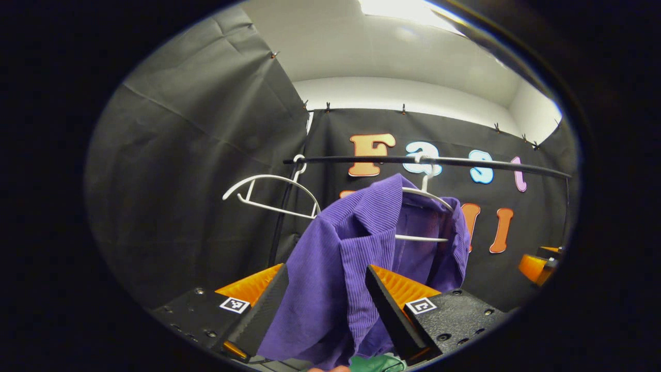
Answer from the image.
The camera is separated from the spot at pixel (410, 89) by 178.9 cm.
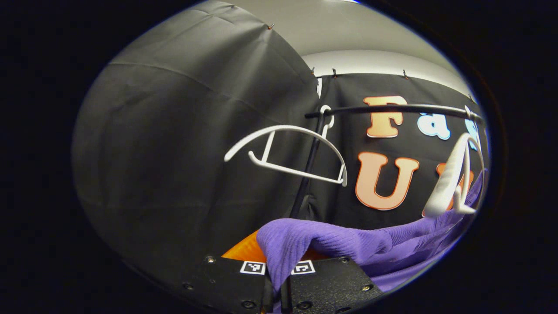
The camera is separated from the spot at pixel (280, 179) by 62.0 cm.
